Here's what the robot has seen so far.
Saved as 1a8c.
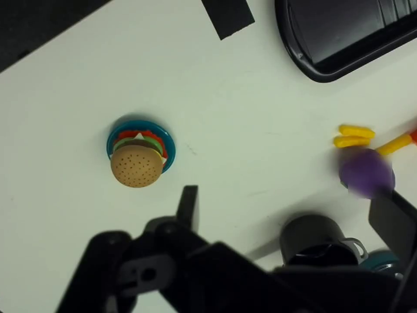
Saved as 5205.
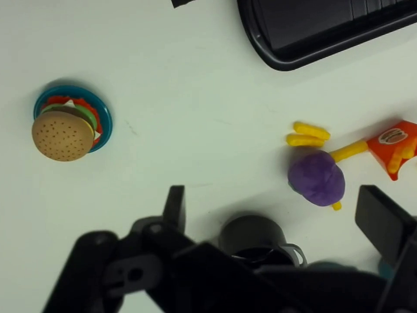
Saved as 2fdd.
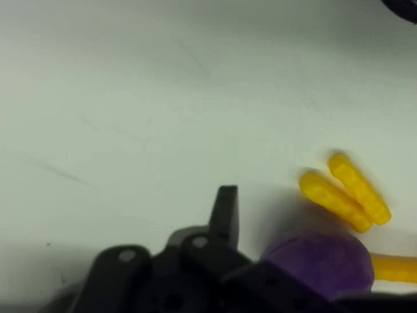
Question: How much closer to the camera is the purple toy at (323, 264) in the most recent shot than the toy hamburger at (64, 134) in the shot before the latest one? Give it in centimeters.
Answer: 14.5

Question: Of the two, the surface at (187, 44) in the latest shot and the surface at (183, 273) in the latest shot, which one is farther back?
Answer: surface at (187, 44) in the latest shot

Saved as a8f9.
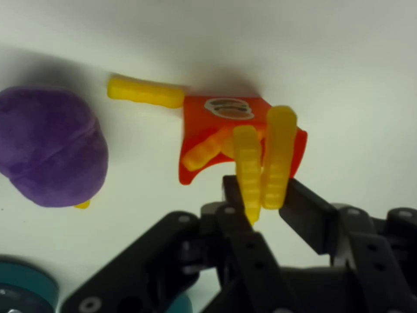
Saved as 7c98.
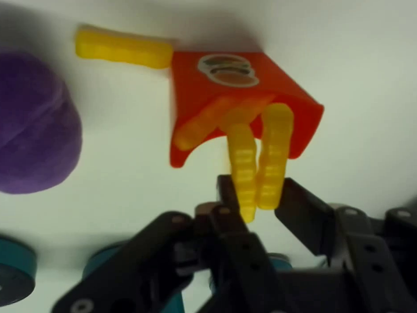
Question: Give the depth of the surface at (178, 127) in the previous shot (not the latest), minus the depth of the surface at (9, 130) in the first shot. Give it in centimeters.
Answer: -21.4

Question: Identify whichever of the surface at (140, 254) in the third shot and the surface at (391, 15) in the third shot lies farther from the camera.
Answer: surface at (391, 15) in the third shot

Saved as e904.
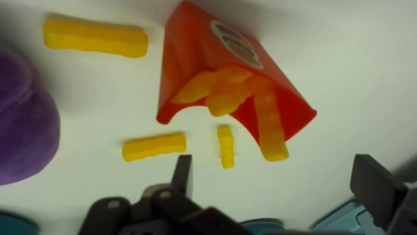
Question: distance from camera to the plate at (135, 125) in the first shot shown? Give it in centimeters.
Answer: 45.4

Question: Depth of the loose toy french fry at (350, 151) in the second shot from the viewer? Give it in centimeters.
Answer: 46.8

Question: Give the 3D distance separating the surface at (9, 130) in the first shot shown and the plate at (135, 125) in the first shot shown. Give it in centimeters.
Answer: 18.0

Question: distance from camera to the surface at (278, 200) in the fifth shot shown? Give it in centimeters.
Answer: 16.0

